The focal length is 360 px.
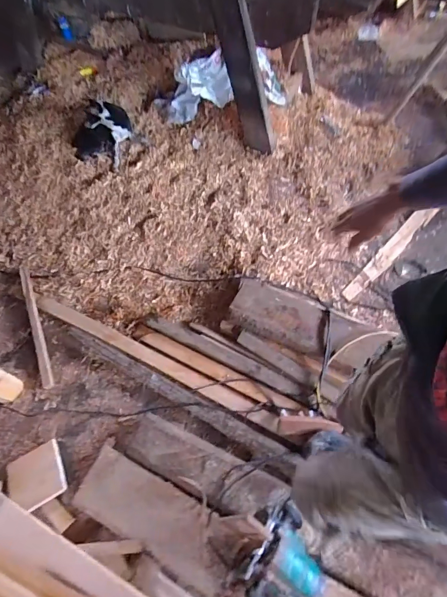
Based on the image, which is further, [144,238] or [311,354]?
[144,238]

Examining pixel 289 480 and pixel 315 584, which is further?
pixel 289 480

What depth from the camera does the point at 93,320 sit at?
5.365 ft

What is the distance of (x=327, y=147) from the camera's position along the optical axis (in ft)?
6.472

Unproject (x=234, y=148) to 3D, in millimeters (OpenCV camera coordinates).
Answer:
(63, -844, 2017)

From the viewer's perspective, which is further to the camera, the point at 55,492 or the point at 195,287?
the point at 195,287

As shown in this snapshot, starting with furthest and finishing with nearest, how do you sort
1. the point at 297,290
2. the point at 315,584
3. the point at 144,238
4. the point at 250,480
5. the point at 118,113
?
the point at 118,113, the point at 144,238, the point at 297,290, the point at 250,480, the point at 315,584

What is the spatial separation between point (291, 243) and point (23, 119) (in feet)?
6.405

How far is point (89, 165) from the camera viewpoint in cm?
206.6

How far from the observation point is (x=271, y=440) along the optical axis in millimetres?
1301

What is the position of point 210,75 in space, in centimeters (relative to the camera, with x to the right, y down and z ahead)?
(-6.5, -113.9, 182.9)

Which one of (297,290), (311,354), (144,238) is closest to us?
(311,354)

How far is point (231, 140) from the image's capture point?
204.6 cm

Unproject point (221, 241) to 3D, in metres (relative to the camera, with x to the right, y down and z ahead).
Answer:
(-0.009, -0.283, 1.785)

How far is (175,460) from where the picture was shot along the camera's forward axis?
1.281 metres

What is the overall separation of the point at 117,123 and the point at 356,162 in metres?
1.395

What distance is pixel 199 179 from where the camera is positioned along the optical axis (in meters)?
1.966

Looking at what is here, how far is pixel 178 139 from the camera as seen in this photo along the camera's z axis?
2132mm

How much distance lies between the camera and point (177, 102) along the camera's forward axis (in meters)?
2.166

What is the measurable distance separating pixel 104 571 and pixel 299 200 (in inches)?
68.45

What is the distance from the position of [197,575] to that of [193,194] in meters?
1.637

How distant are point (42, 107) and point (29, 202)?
860 mm

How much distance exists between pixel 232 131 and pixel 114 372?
1.494 m
